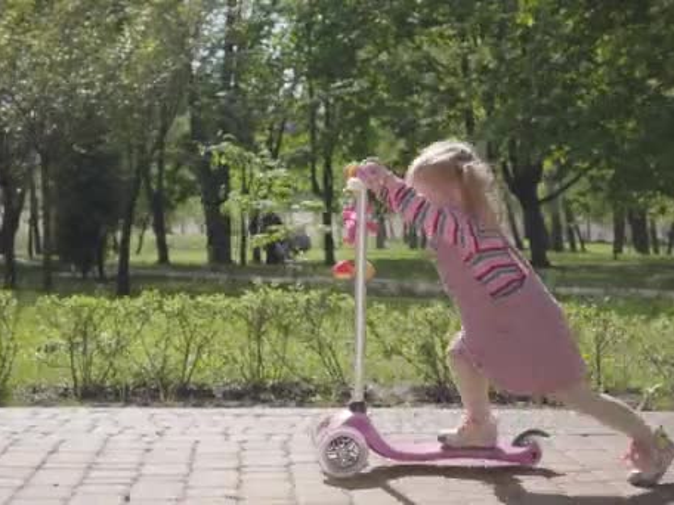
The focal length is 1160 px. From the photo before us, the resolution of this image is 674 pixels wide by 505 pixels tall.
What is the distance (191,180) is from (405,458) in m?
41.3

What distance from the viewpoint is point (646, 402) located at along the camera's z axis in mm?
7869

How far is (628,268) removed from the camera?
34762 millimetres

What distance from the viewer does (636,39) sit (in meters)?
16.7

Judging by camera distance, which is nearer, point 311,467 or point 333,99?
point 311,467

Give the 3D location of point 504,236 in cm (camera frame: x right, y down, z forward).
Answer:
(77, -7, 534)

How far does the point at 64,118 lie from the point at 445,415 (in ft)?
51.8

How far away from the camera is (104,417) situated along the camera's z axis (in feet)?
23.2

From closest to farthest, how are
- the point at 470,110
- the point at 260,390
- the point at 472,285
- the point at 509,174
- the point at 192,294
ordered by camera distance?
1. the point at 472,285
2. the point at 260,390
3. the point at 192,294
4. the point at 470,110
5. the point at 509,174

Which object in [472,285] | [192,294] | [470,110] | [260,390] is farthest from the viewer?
[470,110]

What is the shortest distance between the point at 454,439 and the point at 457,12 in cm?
2552

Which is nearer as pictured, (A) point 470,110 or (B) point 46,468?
(B) point 46,468

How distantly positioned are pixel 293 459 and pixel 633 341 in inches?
144

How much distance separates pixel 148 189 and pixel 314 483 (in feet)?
100

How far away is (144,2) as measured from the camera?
76.9 ft

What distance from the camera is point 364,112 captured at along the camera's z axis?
32.7m

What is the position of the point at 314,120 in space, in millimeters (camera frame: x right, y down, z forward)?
(-718, -4142, 36306)

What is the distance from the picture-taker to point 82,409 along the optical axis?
7.42 meters

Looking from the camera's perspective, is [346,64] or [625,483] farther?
[346,64]

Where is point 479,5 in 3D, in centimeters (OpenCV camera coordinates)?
(347, -602, 2826)

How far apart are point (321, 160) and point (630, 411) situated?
3244 centimetres

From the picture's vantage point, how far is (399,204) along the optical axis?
205 inches

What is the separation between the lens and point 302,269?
2926 cm
